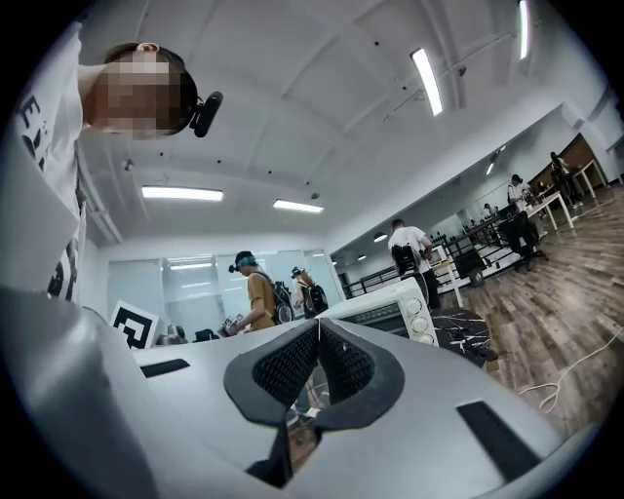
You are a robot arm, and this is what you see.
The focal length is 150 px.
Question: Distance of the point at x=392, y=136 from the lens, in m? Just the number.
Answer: 2.65

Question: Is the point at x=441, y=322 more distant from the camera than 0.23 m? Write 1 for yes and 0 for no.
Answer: 1

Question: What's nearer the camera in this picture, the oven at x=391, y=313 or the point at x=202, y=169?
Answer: oven at x=391, y=313

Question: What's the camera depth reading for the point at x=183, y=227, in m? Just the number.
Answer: 2.65

